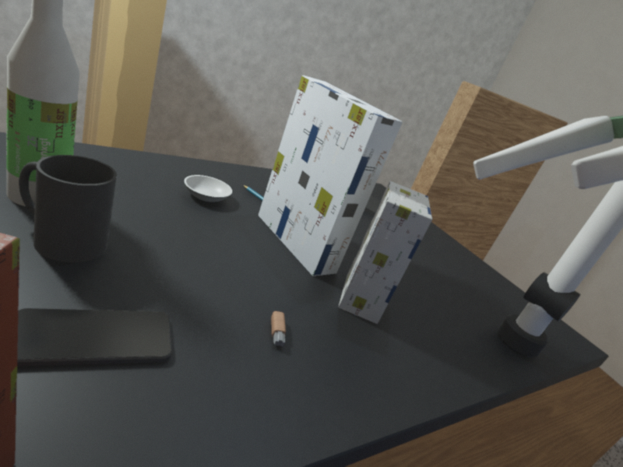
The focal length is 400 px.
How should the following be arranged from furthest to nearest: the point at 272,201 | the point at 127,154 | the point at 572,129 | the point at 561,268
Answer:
the point at 127,154
the point at 272,201
the point at 561,268
the point at 572,129

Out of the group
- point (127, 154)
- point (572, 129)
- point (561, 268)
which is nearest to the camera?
point (572, 129)

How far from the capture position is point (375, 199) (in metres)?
1.06

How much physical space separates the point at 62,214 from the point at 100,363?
18.1 centimetres

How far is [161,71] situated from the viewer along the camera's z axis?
8.414 ft

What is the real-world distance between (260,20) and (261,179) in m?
2.11

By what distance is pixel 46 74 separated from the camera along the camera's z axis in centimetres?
48.1

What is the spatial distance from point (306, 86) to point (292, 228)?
232 millimetres

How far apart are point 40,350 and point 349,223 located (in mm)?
415

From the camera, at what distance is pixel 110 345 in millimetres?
391

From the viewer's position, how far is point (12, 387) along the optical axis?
0.25 metres

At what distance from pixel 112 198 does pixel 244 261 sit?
20.6cm

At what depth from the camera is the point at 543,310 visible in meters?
0.62

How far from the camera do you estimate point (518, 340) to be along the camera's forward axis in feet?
2.10

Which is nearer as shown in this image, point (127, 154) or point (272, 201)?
point (272, 201)

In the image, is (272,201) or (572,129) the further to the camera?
(272,201)

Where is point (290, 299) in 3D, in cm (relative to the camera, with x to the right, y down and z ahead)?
(-3.0, 9.3, 57.0)

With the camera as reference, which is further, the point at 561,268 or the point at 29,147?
the point at 561,268

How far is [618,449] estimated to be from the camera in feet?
4.38

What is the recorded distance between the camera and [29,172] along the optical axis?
1.599 ft

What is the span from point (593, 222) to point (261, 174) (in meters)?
0.66

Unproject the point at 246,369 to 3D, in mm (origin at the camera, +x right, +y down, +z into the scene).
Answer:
(-70, 146, 433)

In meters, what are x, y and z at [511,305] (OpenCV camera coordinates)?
(0.394, 0.142, 0.796)
